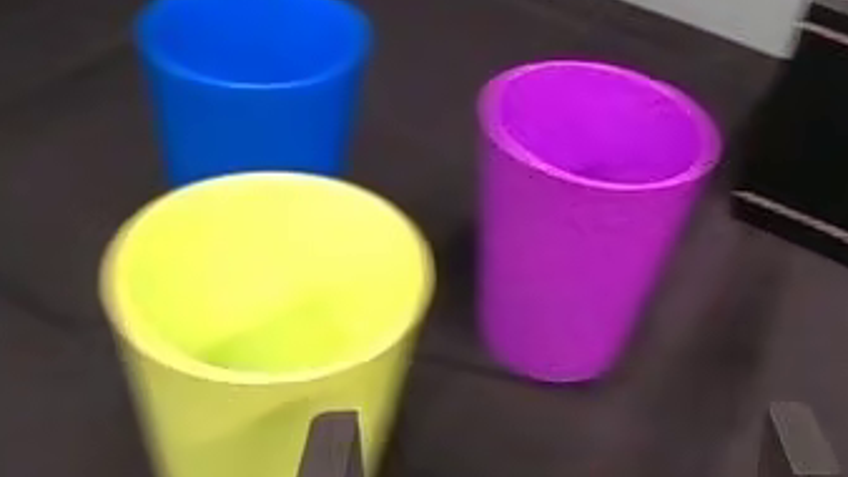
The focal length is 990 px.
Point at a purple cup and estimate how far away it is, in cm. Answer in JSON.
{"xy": [590, 209], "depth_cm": 24.9}
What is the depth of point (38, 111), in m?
0.37
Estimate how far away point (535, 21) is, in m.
0.50
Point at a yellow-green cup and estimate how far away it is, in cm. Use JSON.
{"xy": [267, 332], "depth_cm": 24.4}
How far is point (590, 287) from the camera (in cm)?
26.8
